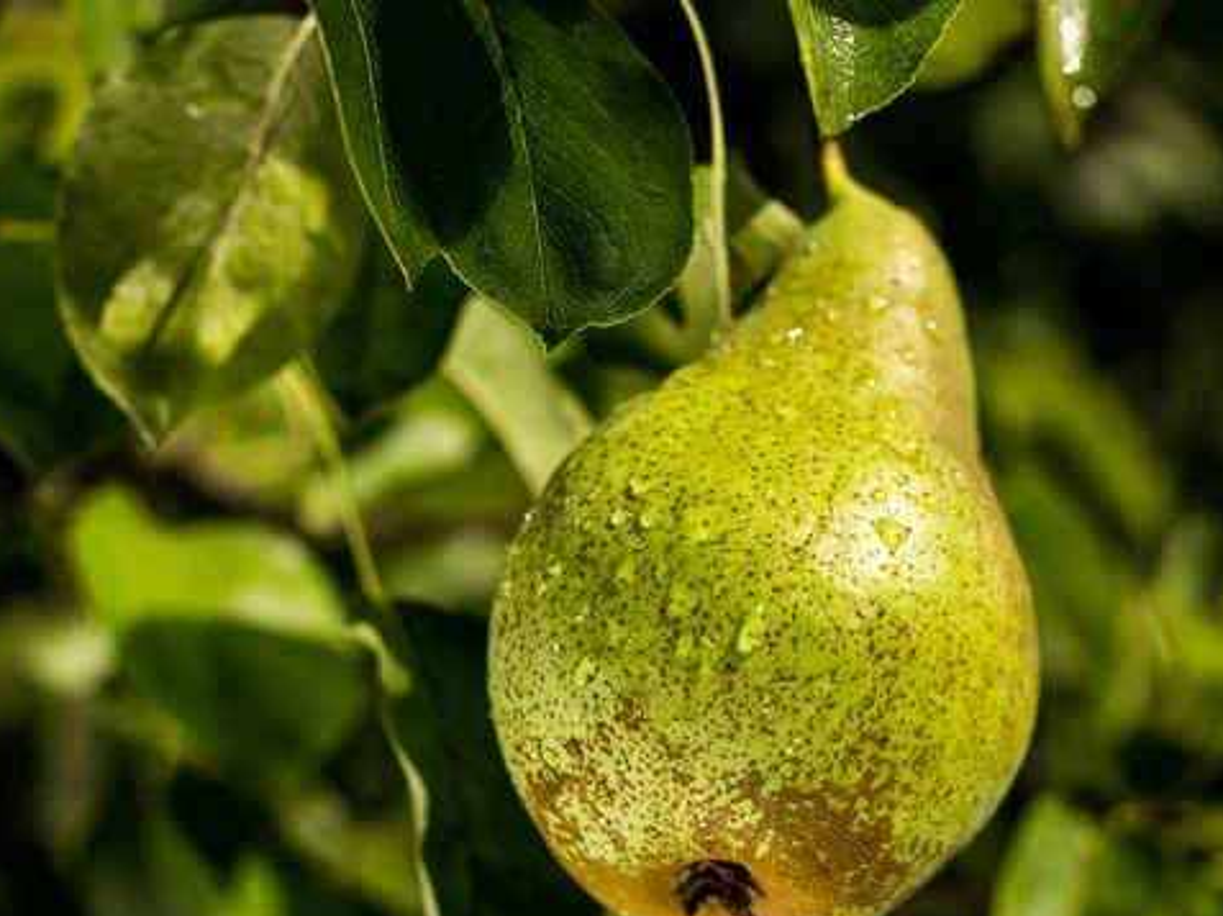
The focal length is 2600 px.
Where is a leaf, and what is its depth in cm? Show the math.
Position in the image: (208, 219)
Edge pixels: (152, 434), (260, 19)
Apparent span = √((260 - 152)² + (434 - 19)²) = 429 px
True span ≈ 6.2 cm
Distance from the camera = focal length · true span / apparent span = 2600 · 6.2 / 429 = 37.6 cm
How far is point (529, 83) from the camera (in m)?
0.34
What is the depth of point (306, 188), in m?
0.38
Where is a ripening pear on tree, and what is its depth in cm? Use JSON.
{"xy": [775, 611], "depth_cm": 32.1}
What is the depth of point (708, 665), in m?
0.32
